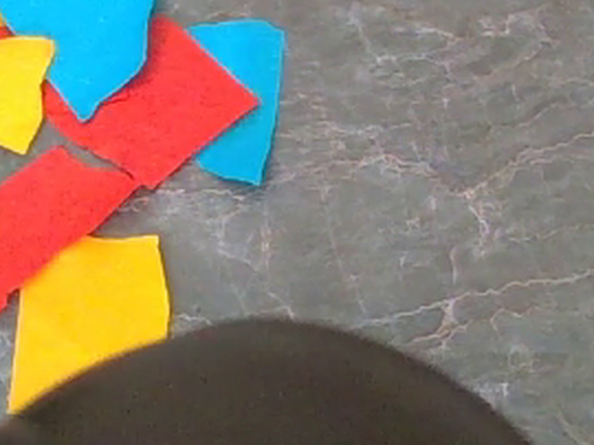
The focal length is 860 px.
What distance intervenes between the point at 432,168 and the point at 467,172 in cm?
1.3

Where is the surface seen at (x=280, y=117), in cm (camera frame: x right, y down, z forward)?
(-0.7, -4.1, 33.7)

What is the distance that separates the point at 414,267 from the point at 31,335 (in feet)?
0.445

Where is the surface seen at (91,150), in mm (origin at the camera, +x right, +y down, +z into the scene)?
(-80, -28, 334)

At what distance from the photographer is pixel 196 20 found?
14.20 inches

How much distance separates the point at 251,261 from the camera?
1.019ft

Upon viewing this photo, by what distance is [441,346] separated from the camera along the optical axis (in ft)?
0.961

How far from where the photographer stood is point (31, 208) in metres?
0.324

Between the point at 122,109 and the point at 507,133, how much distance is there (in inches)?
5.94

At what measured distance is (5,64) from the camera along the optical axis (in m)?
0.348

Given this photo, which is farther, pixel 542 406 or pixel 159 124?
pixel 159 124

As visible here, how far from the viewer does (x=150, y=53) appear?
1.153 ft

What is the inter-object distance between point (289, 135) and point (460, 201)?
0.231 ft

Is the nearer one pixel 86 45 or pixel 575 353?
pixel 575 353

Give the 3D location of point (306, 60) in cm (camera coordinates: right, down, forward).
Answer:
(0.4, -6.6, 34.8)

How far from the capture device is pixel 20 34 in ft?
1.166

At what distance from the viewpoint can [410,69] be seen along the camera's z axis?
1.127 ft

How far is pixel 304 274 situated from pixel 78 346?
82 millimetres

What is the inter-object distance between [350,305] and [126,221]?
89mm

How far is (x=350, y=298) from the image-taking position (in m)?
0.303
